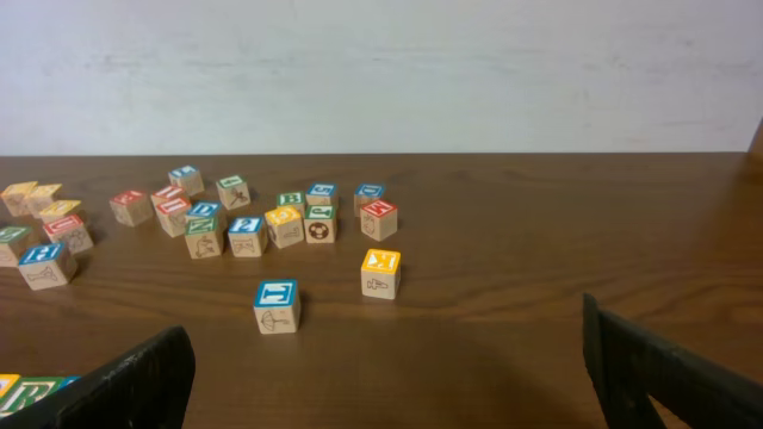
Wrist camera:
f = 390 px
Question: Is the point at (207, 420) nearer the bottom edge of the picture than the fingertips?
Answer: Yes.

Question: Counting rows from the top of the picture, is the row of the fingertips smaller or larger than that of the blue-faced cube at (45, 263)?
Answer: Larger.

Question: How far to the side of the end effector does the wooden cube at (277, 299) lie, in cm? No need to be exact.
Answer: Left by 8 centimetres.

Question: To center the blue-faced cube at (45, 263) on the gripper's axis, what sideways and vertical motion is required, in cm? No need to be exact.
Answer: Left by 30 centimetres / down by 12 centimetres.

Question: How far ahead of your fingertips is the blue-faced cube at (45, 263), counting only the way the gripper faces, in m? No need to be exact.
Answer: Approximately 0.22 metres.

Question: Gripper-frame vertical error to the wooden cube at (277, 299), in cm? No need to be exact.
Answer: Down by 12 centimetres.

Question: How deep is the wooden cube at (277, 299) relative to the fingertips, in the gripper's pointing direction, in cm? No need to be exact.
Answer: Approximately 17 centimetres.

